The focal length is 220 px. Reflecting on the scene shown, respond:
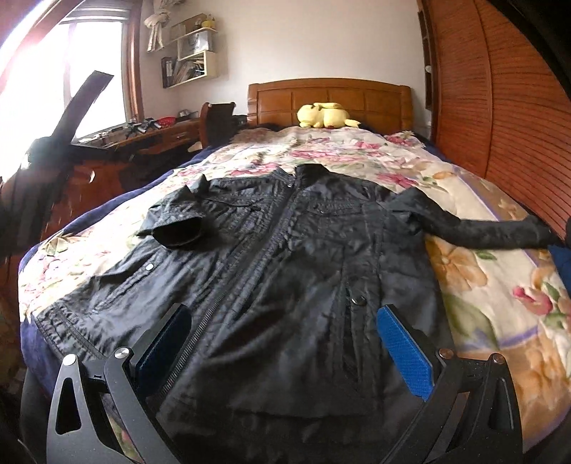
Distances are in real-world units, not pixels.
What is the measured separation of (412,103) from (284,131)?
1.185 m

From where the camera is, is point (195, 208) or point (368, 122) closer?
point (195, 208)

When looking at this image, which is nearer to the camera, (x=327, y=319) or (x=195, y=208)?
(x=327, y=319)

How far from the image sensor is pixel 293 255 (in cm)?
32.0

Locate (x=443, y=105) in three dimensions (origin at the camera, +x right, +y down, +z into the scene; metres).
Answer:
(1.093, -0.938, 1.026)

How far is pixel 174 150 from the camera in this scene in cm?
161.1

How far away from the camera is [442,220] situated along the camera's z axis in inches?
14.58

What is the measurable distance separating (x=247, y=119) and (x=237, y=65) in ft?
2.078

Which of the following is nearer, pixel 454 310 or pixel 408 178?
pixel 454 310

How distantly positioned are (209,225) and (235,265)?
148mm

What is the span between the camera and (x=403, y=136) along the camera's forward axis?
1319mm

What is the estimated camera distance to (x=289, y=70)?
1609 mm

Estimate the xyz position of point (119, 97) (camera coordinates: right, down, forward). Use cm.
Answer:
(-149.9, -130.7, 128.1)

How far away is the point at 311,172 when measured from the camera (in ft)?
1.951

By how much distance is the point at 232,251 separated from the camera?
1.092 ft

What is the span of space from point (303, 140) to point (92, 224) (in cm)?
126.6

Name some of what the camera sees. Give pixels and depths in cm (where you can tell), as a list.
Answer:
- yellow plush toy (323, 114): 146.1 cm
- chair (218, 118): 133.9 cm
- wooden headboard (328, 96): 159.6 cm
- black jacket (303, 257): 31.6 cm
- slatted wooden wardrobe (518, 125)
- floral quilt (482, 286)

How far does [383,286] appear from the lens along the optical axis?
9.73 inches
